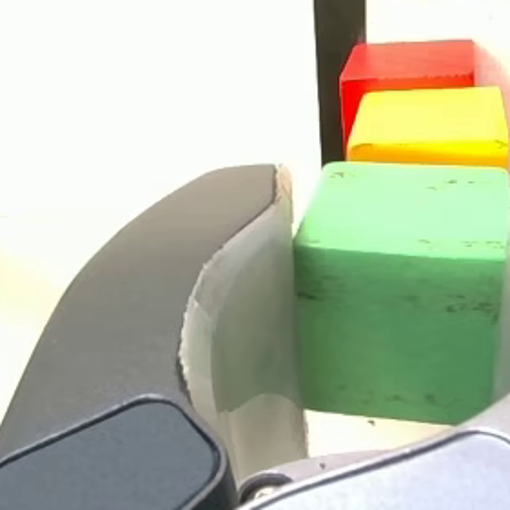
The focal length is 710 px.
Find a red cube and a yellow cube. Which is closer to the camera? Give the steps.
Red cube: pixel (409, 64), depth ≈ 22.2 cm
Yellow cube: pixel (429, 127), depth ≈ 18.3 cm
Compare the depths: 18.3 < 22.2
Closer: yellow cube
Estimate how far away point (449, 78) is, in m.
0.210
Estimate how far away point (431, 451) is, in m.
0.062
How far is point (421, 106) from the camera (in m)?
0.198
